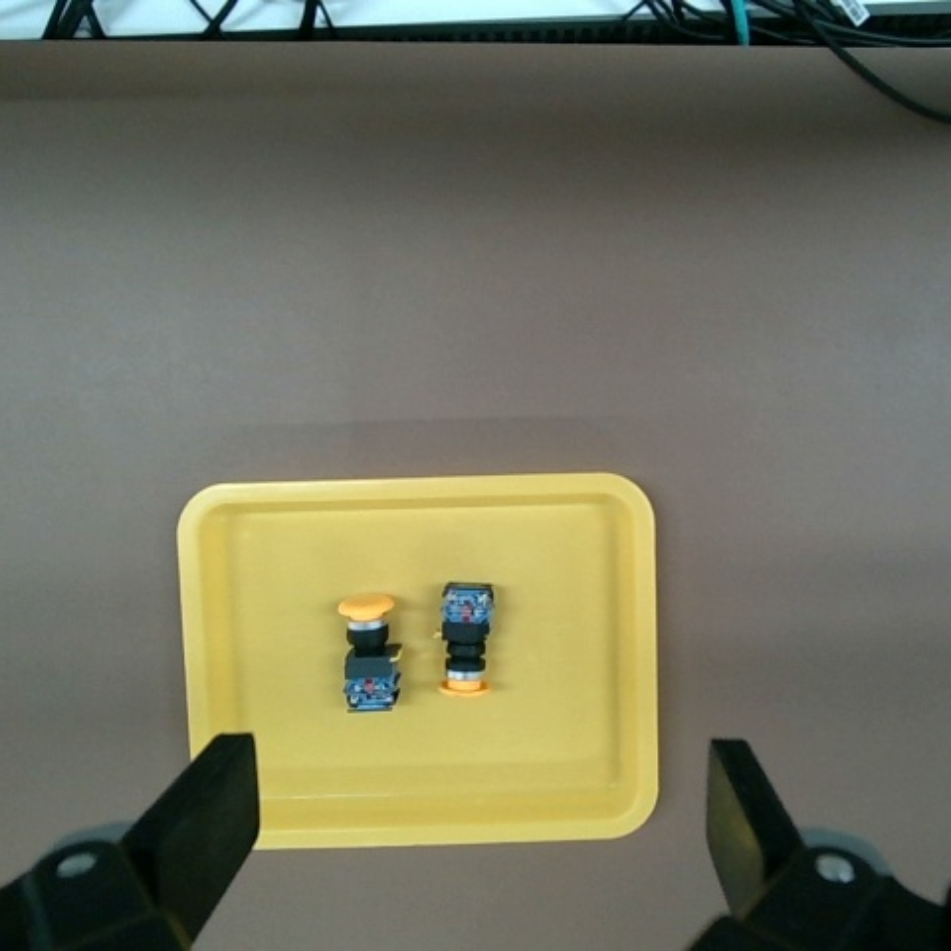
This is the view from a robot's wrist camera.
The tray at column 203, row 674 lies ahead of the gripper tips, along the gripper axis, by 367 millimeters.
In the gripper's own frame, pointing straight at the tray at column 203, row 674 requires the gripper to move down.
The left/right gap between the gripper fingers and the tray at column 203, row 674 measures 226 millimeters to the left.
